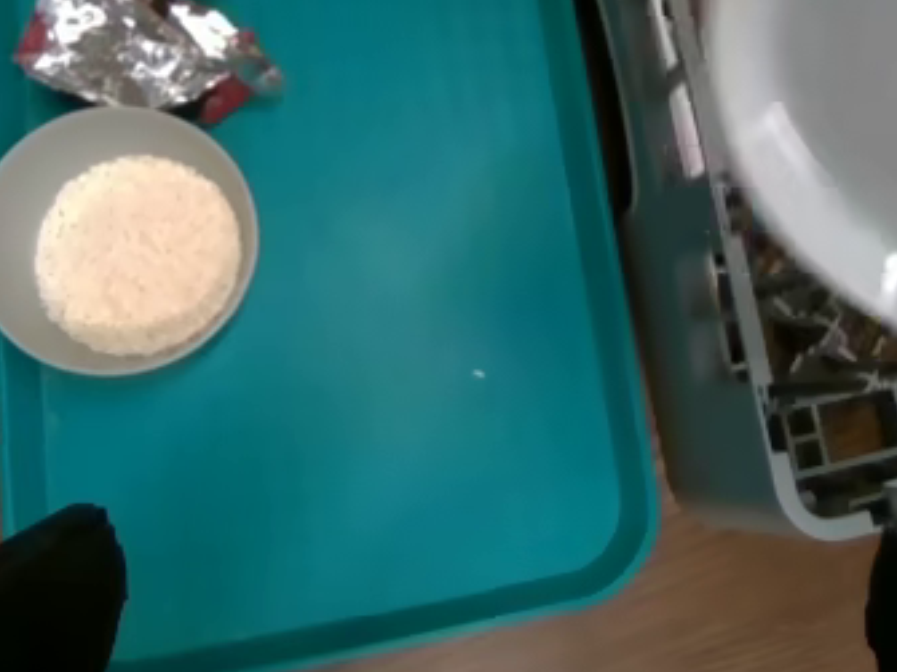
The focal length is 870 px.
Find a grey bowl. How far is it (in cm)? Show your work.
Location: (95, 135)
Endpoints: (113, 108), (113, 373)
Span in pixels = 373 − 108 = 265 px
Physical span ≈ 12.1 cm
Depth = focal length × physical span ÷ span in pixels = 870 × 12.1 ÷ 265 = 39.7 cm
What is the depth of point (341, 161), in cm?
45.4
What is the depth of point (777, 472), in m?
0.371
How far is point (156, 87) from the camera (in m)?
0.408
